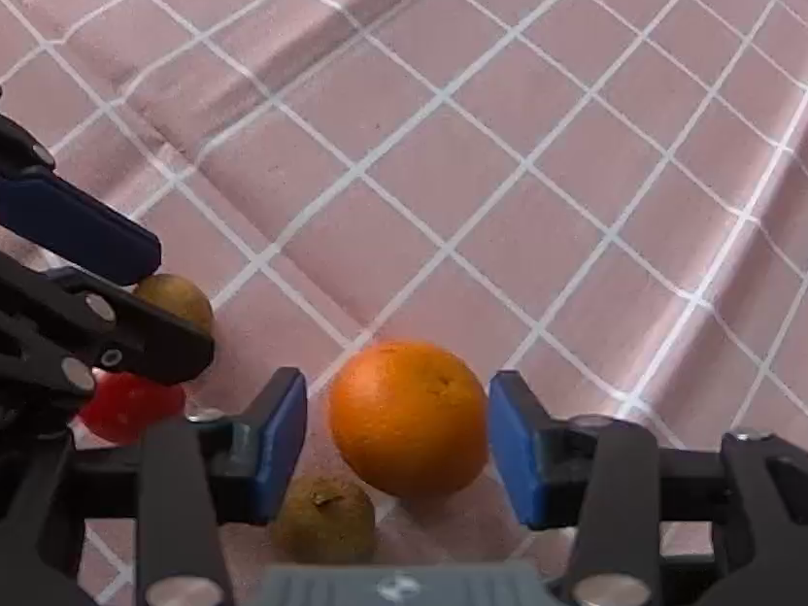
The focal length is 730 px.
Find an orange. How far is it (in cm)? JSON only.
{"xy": [408, 407], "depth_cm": 17.2}
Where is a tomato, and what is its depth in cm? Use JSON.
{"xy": [127, 402], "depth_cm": 17.3}
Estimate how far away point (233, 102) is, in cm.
24.0
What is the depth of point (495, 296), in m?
0.227
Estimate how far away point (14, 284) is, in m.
0.114
